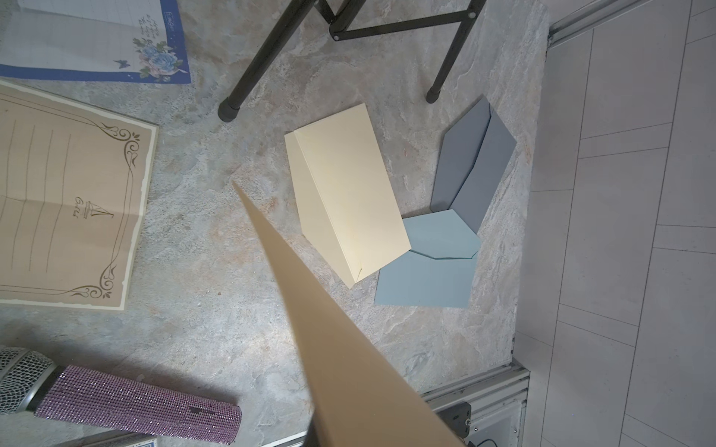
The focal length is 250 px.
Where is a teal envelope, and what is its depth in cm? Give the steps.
Position in the image: (429, 276)
Edge pixels: (421, 305), (438, 212)
Size in the image = sqrt((438 - 421)^2 + (305 - 212)^2) = 95 px
True size ≈ 15.7 cm
Distance = focal length * true size / size in the image = 250 * 15.7 / 95 = 41.3 cm
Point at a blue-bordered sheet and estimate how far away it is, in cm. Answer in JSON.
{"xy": [65, 39], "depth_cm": 22.4}
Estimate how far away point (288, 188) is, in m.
0.324
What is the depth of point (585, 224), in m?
0.517
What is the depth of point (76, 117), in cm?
23.3
